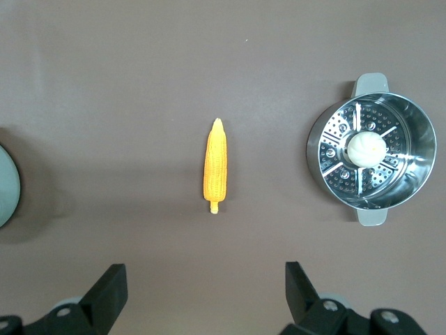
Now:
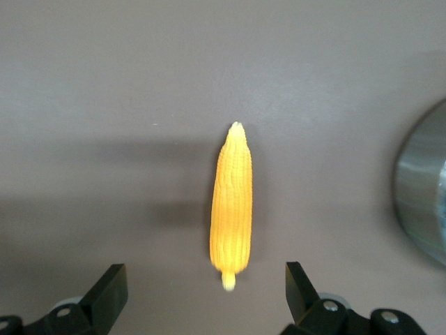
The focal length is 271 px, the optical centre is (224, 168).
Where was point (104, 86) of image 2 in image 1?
[145, 98]
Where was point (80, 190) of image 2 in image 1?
[128, 158]
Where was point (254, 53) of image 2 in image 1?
[227, 81]
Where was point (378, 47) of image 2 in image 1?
[294, 78]
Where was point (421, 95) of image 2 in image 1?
[318, 104]
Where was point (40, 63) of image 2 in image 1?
[109, 85]
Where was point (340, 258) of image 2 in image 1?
[279, 197]
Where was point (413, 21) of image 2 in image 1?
[311, 65]
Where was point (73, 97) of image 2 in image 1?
[127, 104]
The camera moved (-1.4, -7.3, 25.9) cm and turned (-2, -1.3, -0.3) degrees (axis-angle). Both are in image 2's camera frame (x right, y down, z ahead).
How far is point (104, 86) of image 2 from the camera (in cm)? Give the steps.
In image 1: (145, 98)
Lens distortion: small
With the camera's turn undone = (145, 98) rotated by (2, 1.3, 0.3) degrees = (151, 88)
Shift in x = 151 - 104 = 47 px
Pixels from centre = 151 - 224 = -73 px
Depth = (focal length * move right - pixels from centre * move ahead) / shift = (271 * (-1.4) - (-73) * 25.9) / 47 = (-379.4 - (-1890.7)) / 47 = 1511.3 / 47 = 32.2 cm
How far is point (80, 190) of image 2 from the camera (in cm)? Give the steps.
In image 1: (128, 158)
Lens distortion: small
With the camera's turn undone = (128, 158) rotated by (2, 1.3, 0.3) degrees = (135, 148)
Shift in x = 135 - 80 = 55 px
Pixels from centre = 135 - 224 = -89 px
Depth = (focal length * move right - pixels from centre * move ahead) / shift = (271 * (-1.4) - (-89) * 25.9) / 55 = (-379.4 - (-2305.1)) / 55 = 1925.7 / 55 = 35.0 cm
